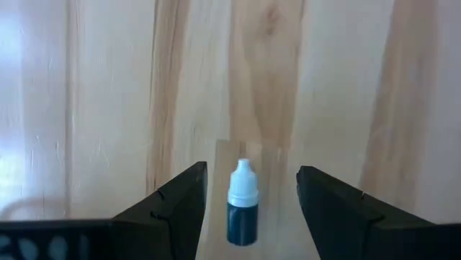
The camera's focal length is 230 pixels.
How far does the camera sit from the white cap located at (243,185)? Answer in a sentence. In this image, the depth of the white cap located at (243,185) is roughly 5.3 inches.
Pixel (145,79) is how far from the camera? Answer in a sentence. Pixel (145,79) sits 5.7 inches from the camera.
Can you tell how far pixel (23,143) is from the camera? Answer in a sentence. The picture puts pixel (23,143) at a depth of 6.2 inches.
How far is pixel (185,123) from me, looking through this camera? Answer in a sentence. From where the picture was taken, pixel (185,123) is about 5.8 inches away.
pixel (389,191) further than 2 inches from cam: Yes
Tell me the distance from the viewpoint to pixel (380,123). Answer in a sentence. Judging by eye, pixel (380,123) is 5.5 inches from the camera.
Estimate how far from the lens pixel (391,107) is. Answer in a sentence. The picture puts pixel (391,107) at a depth of 5.5 inches.
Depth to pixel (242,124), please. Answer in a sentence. From the lens, pixel (242,124) is about 5.7 inches away.
